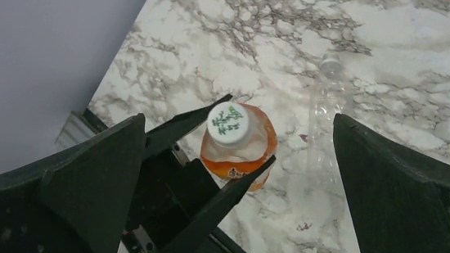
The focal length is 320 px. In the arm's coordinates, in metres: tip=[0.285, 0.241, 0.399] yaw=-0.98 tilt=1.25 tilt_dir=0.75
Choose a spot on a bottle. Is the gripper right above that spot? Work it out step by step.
Bottle: pixel (330, 97)
Spot straight below the gripper: (360, 171)
Offset right in the image: about -0.032 m
Offset up in the image: about 0.117 m
Image right, in the arm's axes = (cos(yaw), sin(yaw)) = (cos(-0.98), sin(-0.98)) = (0.557, -0.830)
Image up, in the arm's axes = (-sin(yaw), cos(yaw)) = (0.830, 0.557)
Move = offset right * image right + offset up * image up = -0.032 * (0.557, -0.830) + 0.117 * (0.830, 0.557) = (0.079, 0.092) m
New position = tip + move = (0.285, 0.241) + (0.079, 0.092) = (0.364, 0.333) m
Length of the move = sqrt(0.079^2 + 0.092^2) = 0.121 m
Lined up (within 0.02 m)? 0.121 >= 0.02, so no
